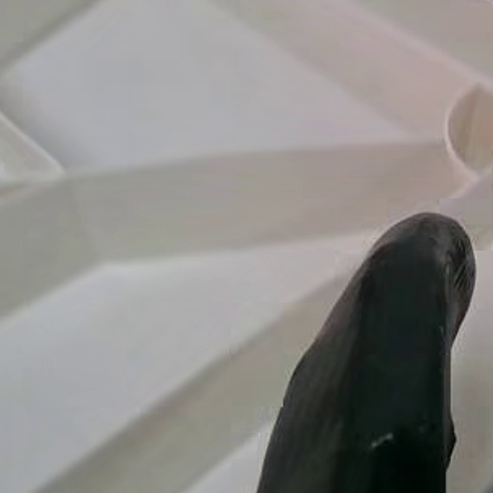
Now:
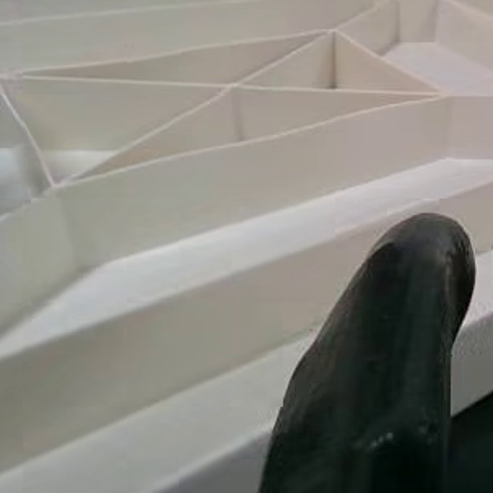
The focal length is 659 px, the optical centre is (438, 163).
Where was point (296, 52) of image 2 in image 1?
out of view
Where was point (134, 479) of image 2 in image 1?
out of view
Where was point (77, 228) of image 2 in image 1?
out of view
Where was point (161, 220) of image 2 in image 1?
out of view
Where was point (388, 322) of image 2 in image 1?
on the gripper
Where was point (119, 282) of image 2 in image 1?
out of view
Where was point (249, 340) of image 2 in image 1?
out of view
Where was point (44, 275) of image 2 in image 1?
out of view
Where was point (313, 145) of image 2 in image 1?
out of view
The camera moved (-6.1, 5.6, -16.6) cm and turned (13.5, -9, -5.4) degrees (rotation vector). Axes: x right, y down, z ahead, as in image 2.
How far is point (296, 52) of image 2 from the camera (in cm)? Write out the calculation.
Match in image 1: out of view, so can't triangulate
Estimated depth ≈ 30.4 cm
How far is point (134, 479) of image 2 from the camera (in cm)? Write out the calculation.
Match in image 1: out of view, so can't triangulate
Estimated depth ≈ 11.9 cm
